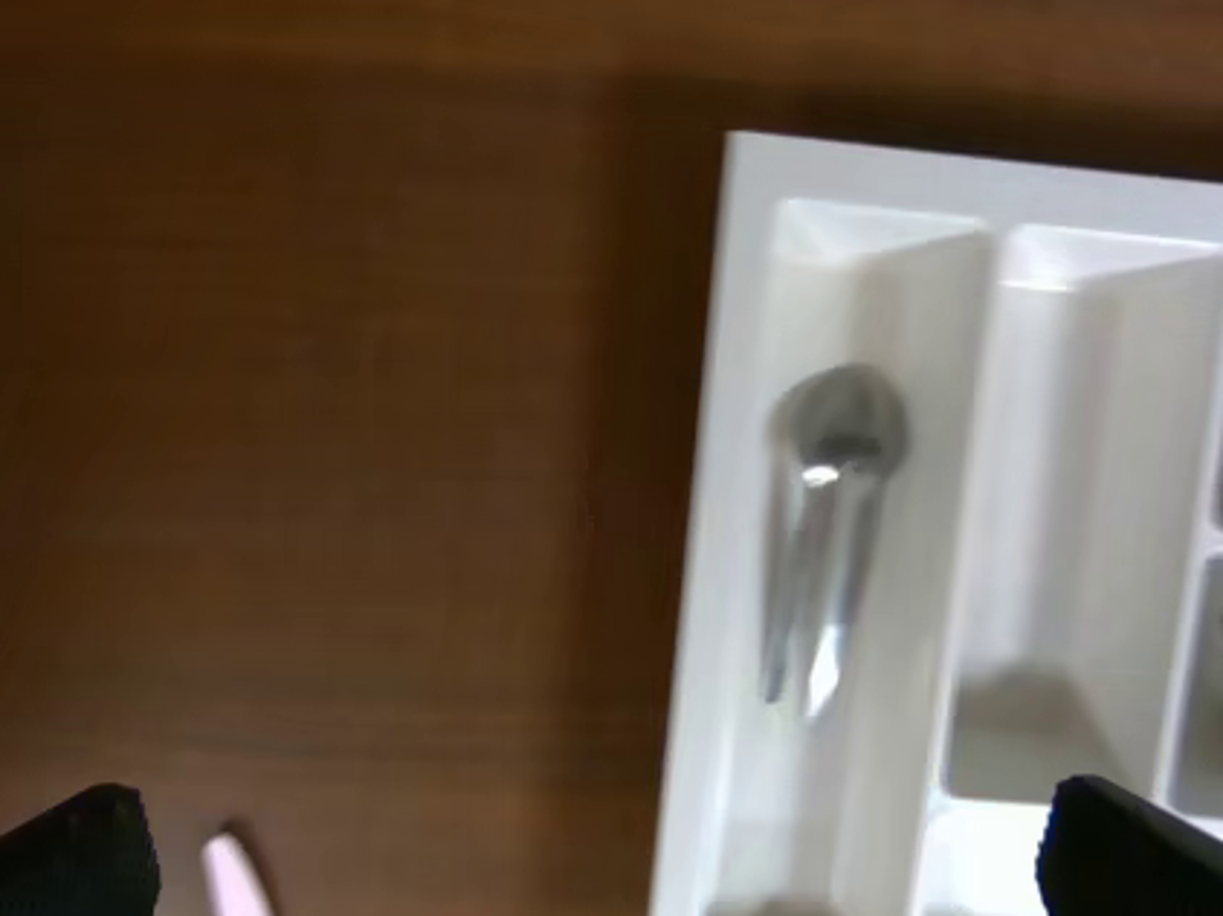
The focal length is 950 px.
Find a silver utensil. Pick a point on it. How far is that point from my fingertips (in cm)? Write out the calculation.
Where the fingertips would meet: at (597, 830), depth ≈ 9.5 cm
Silver utensil: at (844, 410), depth ≈ 35.4 cm
Ahead = object depth - fingertip depth = 35.4 - 9.5 = 25.9 cm
Right of the fingertips ≈ 9.0 cm
Down from the fingertips ≈ -6.7 cm
Straight-line distance = sqrt(ahead^2 + right^2 + down^2) = sqrt(25.9^2 + 9.0^2 + (-6.7)^2) = 28.2 cm
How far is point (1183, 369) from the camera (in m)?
0.324
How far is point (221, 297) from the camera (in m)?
0.353
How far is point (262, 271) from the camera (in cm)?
35.3
